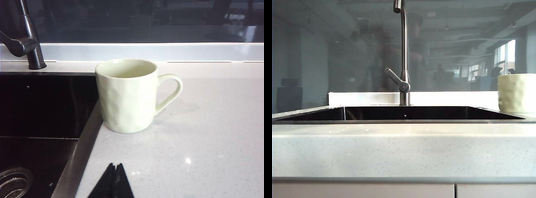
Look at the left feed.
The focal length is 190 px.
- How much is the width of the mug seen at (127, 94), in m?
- 0.123 meters
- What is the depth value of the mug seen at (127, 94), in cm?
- 24.0 centimeters
